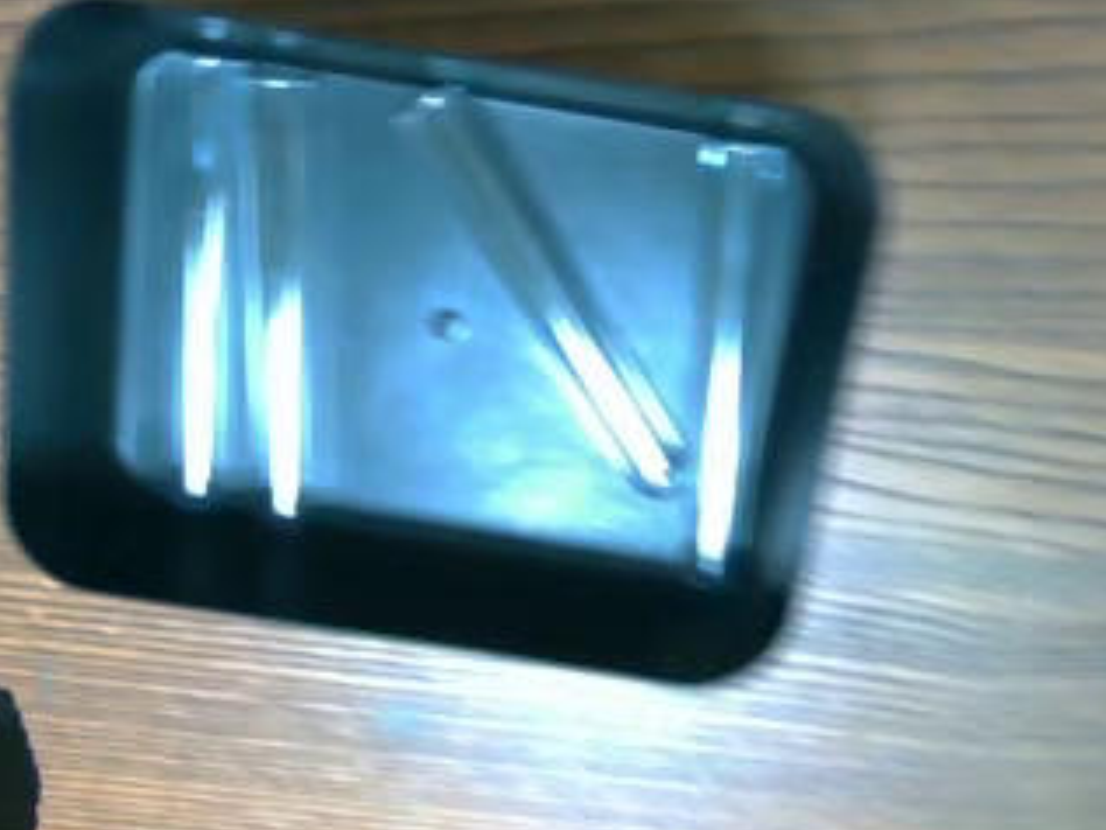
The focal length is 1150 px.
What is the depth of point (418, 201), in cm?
27.8
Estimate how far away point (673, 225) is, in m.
0.278
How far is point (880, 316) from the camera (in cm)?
28.5
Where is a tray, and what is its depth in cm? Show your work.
Position in the image: (71, 495)
Endpoints: (8, 279), (830, 412)
Size in the image = √((830 − 8)² + (412 − 279)²) = 833 px
Actual size ≈ 19.2 cm
Depth = focal length × actual size ÷ size in the image = 1150 × 19.2 ÷ 833 = 26.5 cm
